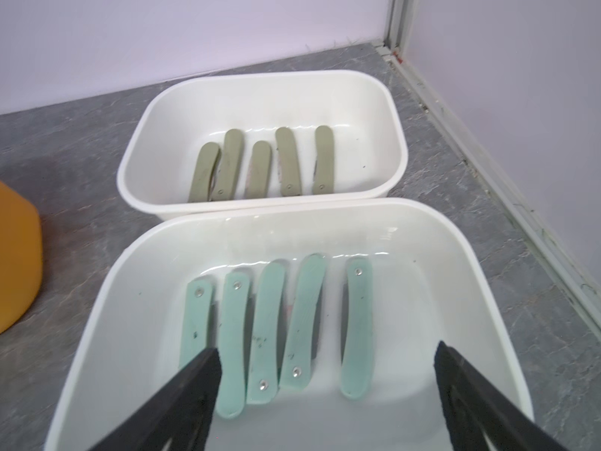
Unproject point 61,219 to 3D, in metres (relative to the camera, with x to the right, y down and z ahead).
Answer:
(-0.260, -0.007, 0.303)

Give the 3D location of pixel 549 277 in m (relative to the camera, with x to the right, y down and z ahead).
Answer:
(0.230, 0.045, 0.213)

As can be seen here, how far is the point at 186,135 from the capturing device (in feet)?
1.081

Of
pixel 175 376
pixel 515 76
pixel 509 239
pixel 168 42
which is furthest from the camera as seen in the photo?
pixel 168 42

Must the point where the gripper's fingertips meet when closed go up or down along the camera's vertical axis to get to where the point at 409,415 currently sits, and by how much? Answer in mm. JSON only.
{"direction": "down", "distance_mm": 78}

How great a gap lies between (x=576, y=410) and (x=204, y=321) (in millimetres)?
287

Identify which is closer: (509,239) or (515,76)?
(509,239)

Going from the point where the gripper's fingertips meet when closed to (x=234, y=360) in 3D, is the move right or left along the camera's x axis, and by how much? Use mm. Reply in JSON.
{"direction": "left", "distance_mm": 59}

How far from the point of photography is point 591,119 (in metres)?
0.226

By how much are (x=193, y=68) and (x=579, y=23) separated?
0.482 meters

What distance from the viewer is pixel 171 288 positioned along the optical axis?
0.237 m

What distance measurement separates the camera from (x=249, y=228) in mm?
213

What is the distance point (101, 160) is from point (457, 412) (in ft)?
1.394

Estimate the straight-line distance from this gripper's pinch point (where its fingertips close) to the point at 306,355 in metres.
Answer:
0.113

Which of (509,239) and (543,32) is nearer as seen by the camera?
(509,239)

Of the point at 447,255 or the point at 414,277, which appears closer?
the point at 447,255

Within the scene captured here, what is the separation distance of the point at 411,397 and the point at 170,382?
17.3cm

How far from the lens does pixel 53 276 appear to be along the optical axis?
26.9 centimetres

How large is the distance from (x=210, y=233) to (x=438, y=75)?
1.381 ft

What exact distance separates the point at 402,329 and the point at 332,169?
0.555ft

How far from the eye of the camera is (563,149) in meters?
0.248

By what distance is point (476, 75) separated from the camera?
33.9 cm

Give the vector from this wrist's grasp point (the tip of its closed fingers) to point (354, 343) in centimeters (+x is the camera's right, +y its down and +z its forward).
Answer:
(3.4, 3.9, 10.6)

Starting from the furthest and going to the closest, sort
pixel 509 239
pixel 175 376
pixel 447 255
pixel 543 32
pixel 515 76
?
pixel 515 76 → pixel 543 32 → pixel 509 239 → pixel 447 255 → pixel 175 376

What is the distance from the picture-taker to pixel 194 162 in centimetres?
32.9

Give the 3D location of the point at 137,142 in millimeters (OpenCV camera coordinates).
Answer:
(-155, -75, 259)

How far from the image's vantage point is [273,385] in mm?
191
